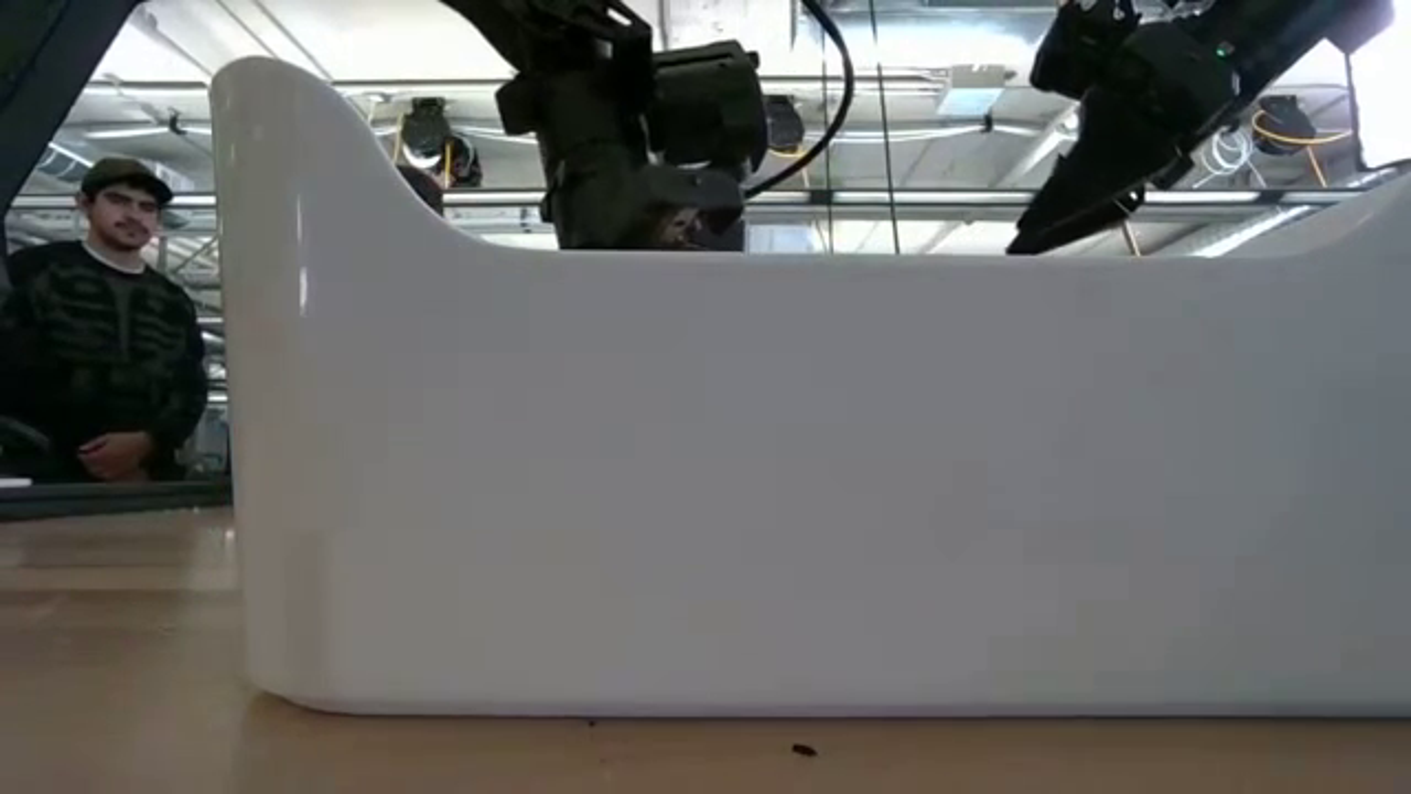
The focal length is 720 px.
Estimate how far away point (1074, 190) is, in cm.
39.6
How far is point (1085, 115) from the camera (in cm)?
38.7
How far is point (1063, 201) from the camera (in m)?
0.399
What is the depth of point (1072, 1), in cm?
40.8
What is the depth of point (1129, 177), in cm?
38.1
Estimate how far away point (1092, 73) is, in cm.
42.6
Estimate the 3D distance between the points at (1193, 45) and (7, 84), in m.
0.596
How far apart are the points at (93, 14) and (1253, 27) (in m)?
0.637
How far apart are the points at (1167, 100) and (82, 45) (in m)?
0.592
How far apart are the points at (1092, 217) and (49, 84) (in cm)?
61.3
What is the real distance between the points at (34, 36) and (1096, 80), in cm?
59.3
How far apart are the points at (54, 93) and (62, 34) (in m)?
0.033
